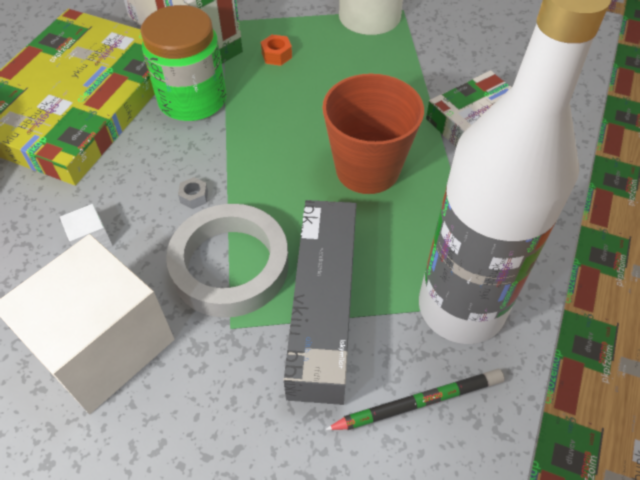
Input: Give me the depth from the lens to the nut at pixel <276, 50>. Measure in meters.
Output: Looks like 0.716 metres.
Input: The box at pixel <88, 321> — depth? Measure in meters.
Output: Estimated at 0.446 metres.
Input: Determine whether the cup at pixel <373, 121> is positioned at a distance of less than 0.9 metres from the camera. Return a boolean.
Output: True
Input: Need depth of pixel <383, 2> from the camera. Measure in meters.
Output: That's 0.725 metres.
